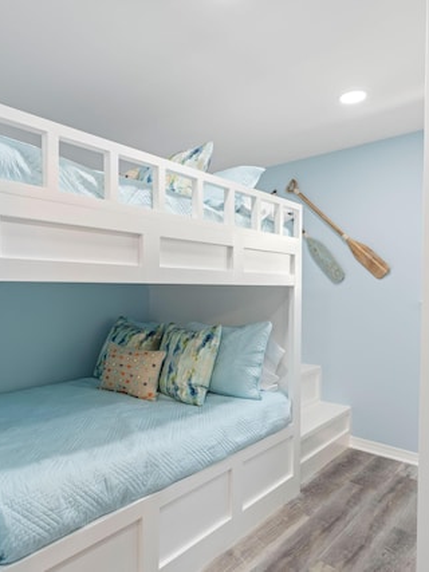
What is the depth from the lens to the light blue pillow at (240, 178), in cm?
220.7
